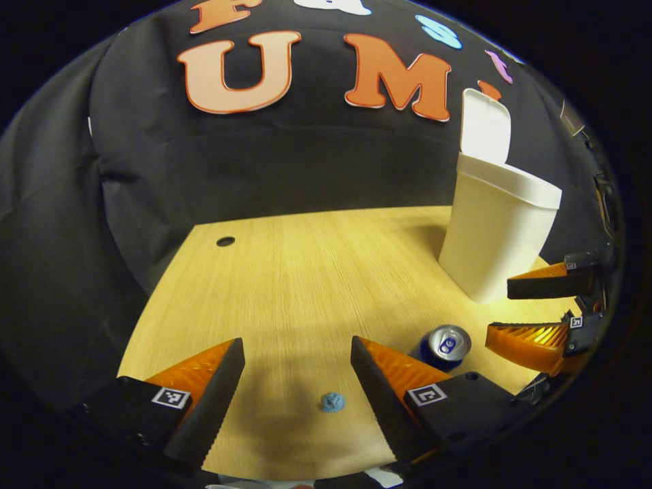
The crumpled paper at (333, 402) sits 193 mm from the camera.
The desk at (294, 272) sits 433 mm from the camera.
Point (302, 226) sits 608 mm from the camera.
